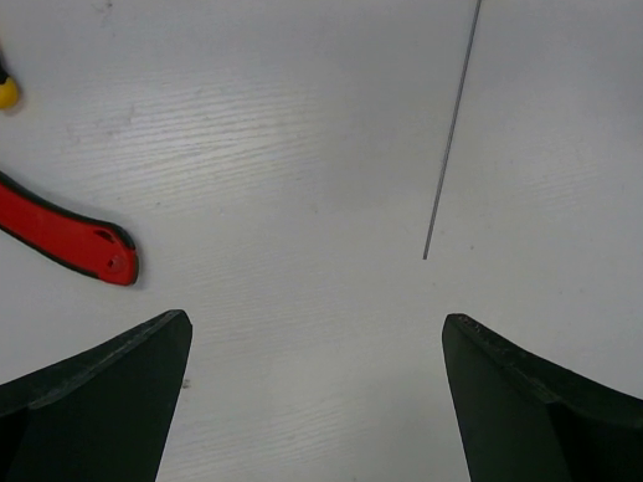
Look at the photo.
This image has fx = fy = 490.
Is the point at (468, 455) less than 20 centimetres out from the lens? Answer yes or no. Yes
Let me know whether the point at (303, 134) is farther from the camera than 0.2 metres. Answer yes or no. Yes
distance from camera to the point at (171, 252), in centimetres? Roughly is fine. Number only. 35
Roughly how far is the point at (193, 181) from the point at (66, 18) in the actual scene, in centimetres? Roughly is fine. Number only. 14
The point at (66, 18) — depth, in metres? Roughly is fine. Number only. 0.35
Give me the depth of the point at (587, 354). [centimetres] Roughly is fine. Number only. 36
